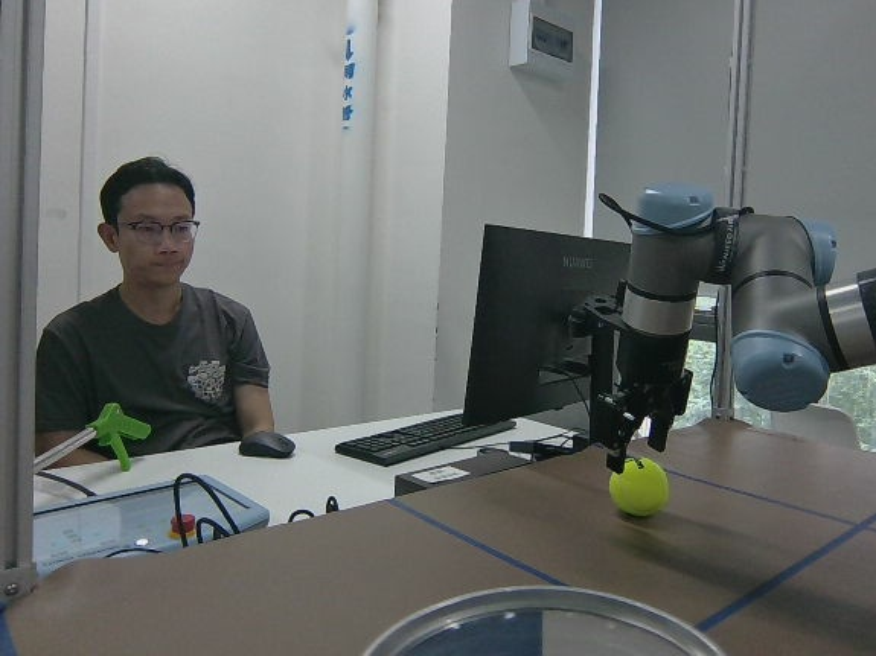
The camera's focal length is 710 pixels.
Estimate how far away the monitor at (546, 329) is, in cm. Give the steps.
Physical size ≈ 31.3 cm
Opposite edges: (537, 411), (557, 234)
Size in the image = sqrt((557 - 537)^2 + (411 - 234)^2) = 178 px
Depth = focal length * physical size / size in the image = 710 * 31.3 / 178 = 124.8 cm
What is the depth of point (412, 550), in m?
0.703
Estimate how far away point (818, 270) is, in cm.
68.8
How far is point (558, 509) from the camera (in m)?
0.841
